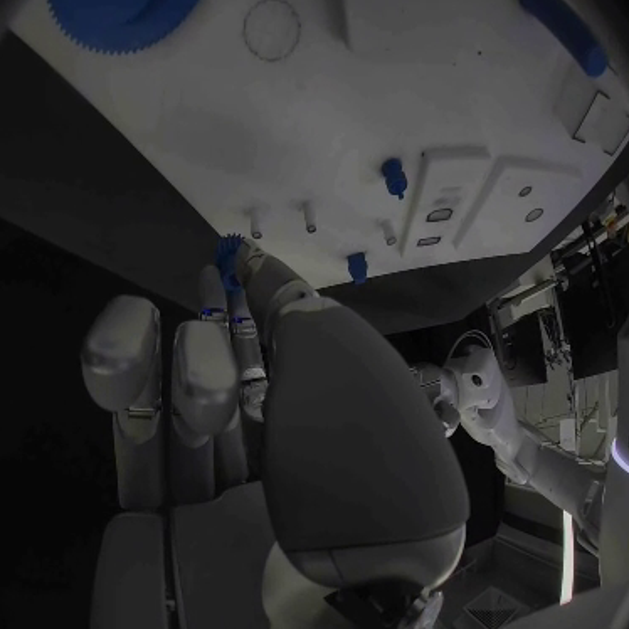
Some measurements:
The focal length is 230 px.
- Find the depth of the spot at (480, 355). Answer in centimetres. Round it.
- Approximately 31 centimetres
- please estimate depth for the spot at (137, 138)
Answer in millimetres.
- Approximately 87 millimetres
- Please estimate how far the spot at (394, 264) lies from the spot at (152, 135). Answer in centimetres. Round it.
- Approximately 26 centimetres
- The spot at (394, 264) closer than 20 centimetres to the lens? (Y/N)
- N
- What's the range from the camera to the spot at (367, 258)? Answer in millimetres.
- Approximately 254 millimetres
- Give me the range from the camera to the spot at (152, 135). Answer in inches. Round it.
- Approximately 4 inches
